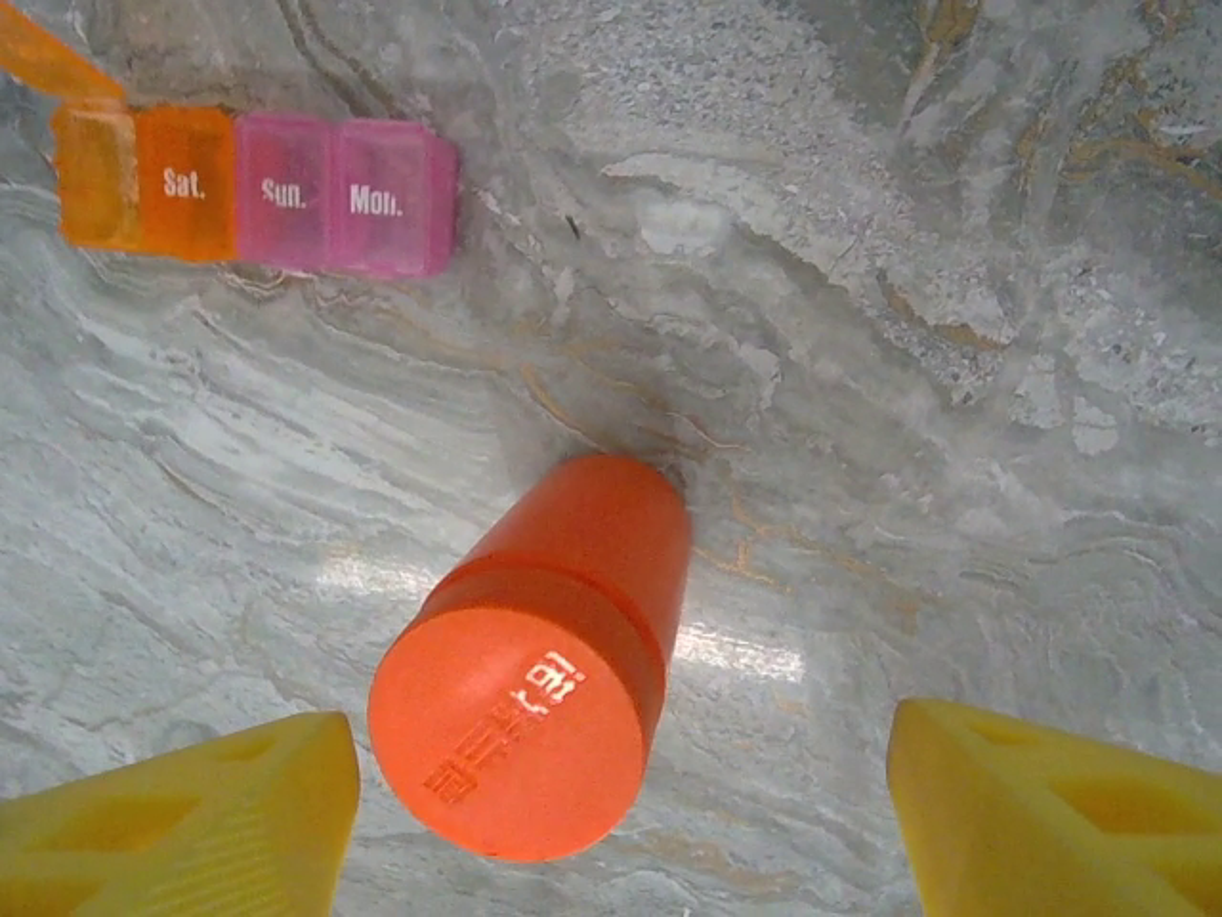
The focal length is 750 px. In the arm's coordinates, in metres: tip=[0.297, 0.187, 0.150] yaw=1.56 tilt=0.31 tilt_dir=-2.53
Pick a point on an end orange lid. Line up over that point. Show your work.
End orange lid: pixel (39, 58)
Going straight down, the gripper lands at: (701, 491)
Gap right in the image ≈ -0.159 m
Gap up in the image ≈ 0.119 m
Image right, in the arm's axes = (cos(yaw), sin(yaw)) = (cos(1.56), sin(1.56)) = (0.011, 1.000)
Image up, in the arm's axes = (-sin(yaw), cos(yaw)) = (-1.000, 0.011)
Move = gap right × image right + gap up × image up = -0.159 × (0.011, 1.000) + 0.119 × (-1.000, 0.011) = (-0.121, -0.158) m
Goal = tip + move = (0.297, 0.187) + (-0.121, -0.158) = (0.176, 0.029) m
Distance to move = √((-0.121)² + (-0.158)²) = 0.199 m
Lined up to begin with (within 0.02 m)? 0.199 ≥ 0.02, so no
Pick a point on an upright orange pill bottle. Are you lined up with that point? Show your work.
Upright orange pill bottle: pixel (535, 660)
Going straight down, the gripper lands at: (701, 491)
Gap right in the image ≈ -0.020 m
Gap up in the image ≈ -0.002 m
Image right, in the arm's axes = (cos(yaw), sin(yaw)) = (cos(1.56), sin(1.56)) = (0.011, 1.000)
Image up, in the arm's axes = (-sin(yaw), cos(yaw)) = (-1.000, 0.011)
Move = gap right × image right + gap up × image up = -0.020 × (0.011, 1.000) + (-0.002) × (-1.000, 0.011) = (0.002, -0.020) m
Goal = tip + move = (0.297, 0.187) + (0.002, -0.020) = (0.299, 0.167) m
Distance to move = √(0.002² + (-0.020)²) = 0.02010 m
Lined up (within 0.02 m)? 0.02010 ≥ 0.02, so no
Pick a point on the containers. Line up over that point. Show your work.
Containers: pixel (260, 182)
Going straight down, the gripper lands at: (701, 491)
Gap right in the image ≈ -0.117 m
Gap up in the image ≈ 0.091 m
Image right, in the arm's axes = (cos(yaw), sin(yaw)) = (cos(1.56), sin(1.56)) = (0.011, 1.000)
Image up, in the arm's axes = (-sin(yaw), cos(yaw)) = (-1.000, 0.011)
Move = gap right × image right + gap up × image up = -0.117 × (0.011, 1.000) + 0.091 × (-1.000, 0.011) = (-0.092, -0.116) m
Goal = tip + move = (0.297, 0.187) + (-0.092, -0.116) = (0.205, 0.071) m
Distance to move = √((-0.092)² + (-0.116)²) = 0.148 m
Lined up to begin with (within 0.02 m)? 0.148 ≥ 0.02, so no
